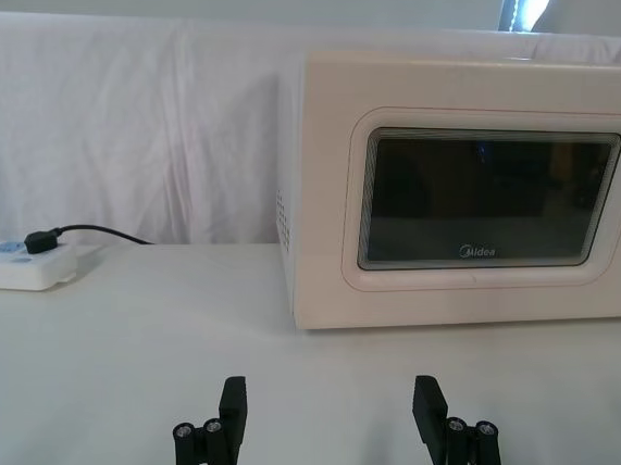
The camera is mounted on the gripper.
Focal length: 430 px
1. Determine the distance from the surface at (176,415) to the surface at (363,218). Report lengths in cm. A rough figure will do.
21 cm
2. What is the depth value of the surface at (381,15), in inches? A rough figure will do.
33 in
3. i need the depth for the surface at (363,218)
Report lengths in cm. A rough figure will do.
37 cm
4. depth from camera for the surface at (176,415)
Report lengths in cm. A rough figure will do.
31 cm
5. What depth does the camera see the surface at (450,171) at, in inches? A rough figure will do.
14 in
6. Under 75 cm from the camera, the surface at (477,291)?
yes
